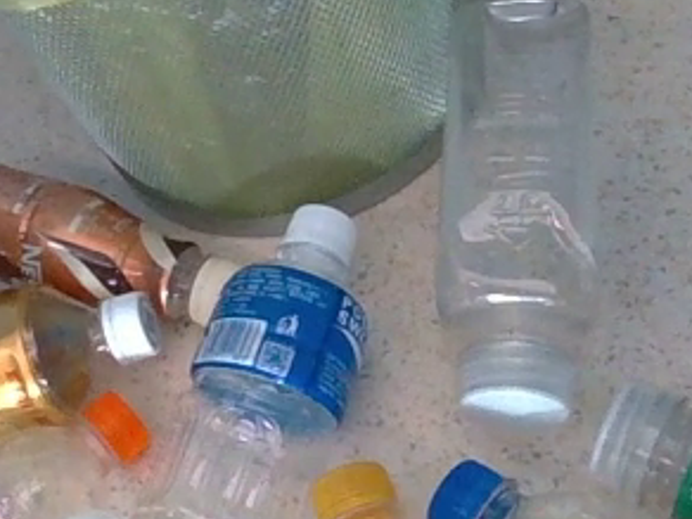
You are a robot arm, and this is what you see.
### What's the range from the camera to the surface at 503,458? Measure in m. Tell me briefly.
I'd estimate 0.371 m.

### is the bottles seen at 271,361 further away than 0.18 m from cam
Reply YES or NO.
YES

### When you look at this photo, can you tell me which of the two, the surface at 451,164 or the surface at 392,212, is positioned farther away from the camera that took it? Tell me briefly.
It's the surface at 392,212.

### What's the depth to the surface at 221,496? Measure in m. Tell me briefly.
I'd say 0.330 m.

